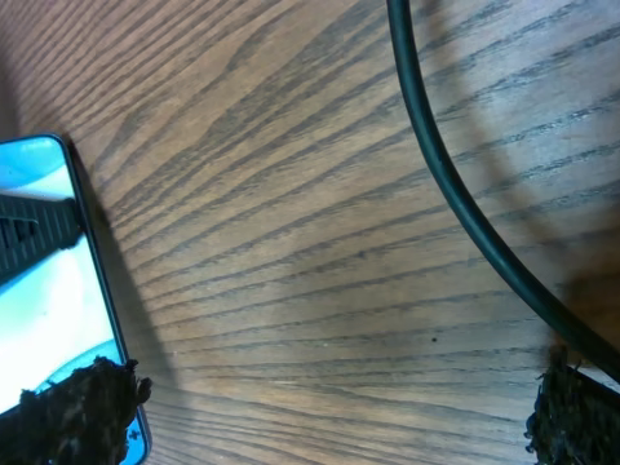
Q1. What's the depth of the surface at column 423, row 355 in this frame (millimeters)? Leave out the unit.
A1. 126

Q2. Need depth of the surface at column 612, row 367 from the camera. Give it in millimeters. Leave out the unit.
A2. 78

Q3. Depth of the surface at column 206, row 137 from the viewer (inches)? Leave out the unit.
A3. 6.1

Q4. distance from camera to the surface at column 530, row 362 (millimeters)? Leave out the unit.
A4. 107

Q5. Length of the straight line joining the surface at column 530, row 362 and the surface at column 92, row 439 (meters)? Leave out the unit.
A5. 0.103

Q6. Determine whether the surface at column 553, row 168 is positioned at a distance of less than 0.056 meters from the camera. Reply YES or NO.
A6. NO

